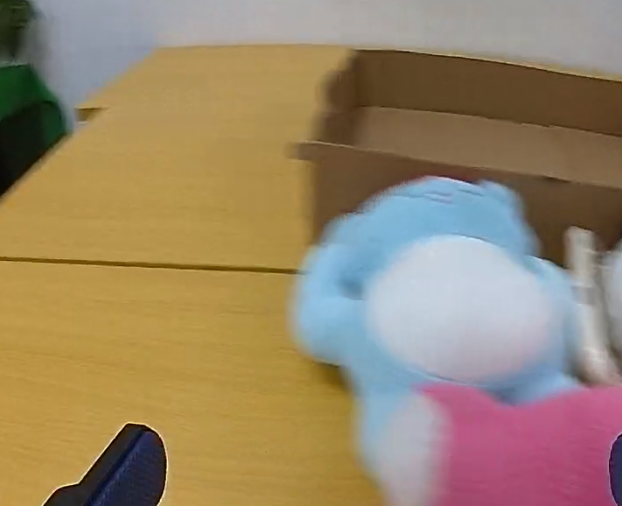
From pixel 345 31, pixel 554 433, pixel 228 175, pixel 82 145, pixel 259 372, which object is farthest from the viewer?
pixel 345 31

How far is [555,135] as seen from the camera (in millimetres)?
671

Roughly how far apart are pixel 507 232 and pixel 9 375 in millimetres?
373

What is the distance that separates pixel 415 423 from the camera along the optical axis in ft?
0.693

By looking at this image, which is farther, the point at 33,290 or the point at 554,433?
the point at 33,290

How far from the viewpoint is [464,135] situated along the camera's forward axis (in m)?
0.651

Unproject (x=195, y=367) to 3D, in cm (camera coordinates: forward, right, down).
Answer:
(37.0, -8.3, 8.0)

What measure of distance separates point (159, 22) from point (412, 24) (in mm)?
554

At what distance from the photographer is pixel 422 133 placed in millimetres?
662

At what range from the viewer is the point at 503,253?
11.46 inches

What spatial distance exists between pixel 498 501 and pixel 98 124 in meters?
0.762

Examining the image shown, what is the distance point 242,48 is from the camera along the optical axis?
110.3 centimetres

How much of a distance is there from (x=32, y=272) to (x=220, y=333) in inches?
8.31

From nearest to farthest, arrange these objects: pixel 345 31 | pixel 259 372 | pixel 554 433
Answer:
pixel 554 433 < pixel 259 372 < pixel 345 31

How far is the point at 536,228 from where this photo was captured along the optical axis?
39.6 centimetres

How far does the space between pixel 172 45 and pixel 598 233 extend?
101.9cm

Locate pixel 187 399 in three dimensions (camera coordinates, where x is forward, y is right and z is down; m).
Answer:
(0.345, -0.084, 0.097)

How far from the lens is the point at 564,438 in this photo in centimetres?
18.5

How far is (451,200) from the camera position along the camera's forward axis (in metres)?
0.319

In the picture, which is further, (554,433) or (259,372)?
(259,372)

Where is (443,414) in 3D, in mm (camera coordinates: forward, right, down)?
(207, 53, 66)

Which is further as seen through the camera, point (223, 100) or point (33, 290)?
point (223, 100)

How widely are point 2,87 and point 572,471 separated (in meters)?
1.246
